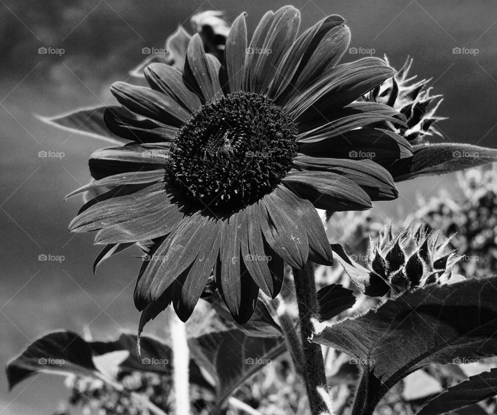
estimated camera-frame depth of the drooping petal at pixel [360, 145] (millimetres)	306
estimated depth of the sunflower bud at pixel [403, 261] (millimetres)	309
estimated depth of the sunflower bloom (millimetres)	353
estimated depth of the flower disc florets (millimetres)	362
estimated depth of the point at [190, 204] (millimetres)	347
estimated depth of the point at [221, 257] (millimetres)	305
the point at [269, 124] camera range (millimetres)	351
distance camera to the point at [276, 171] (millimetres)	331
